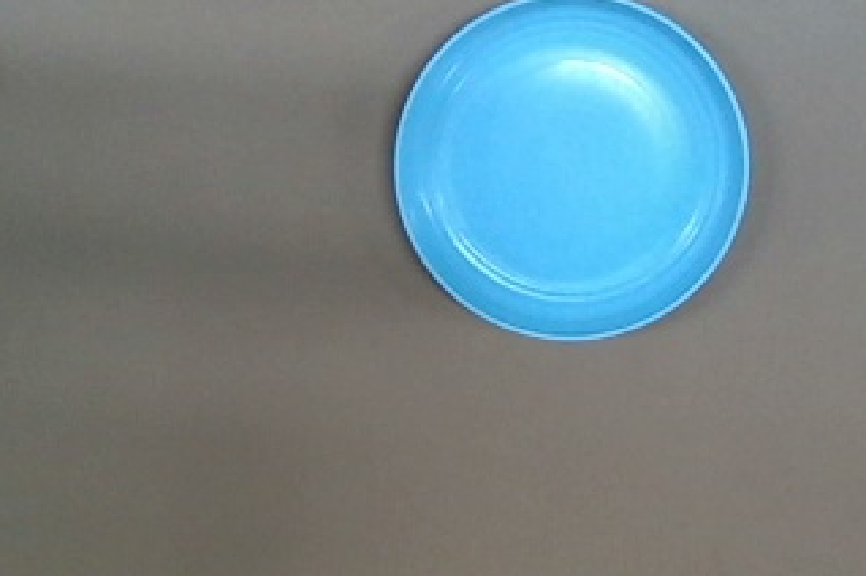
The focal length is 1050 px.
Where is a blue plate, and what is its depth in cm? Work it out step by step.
Location: (571, 150)
Opposite edges: (394, 165), (747, 165)
Size in the image = 747 - 394 = 353 px
Physical size ≈ 19.7 cm
Distance = focal length * physical size / size in the image = 1050 * 19.7 / 353 = 58.6 cm
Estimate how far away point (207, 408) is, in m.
0.65
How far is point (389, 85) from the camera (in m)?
0.60
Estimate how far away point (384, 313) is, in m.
0.63
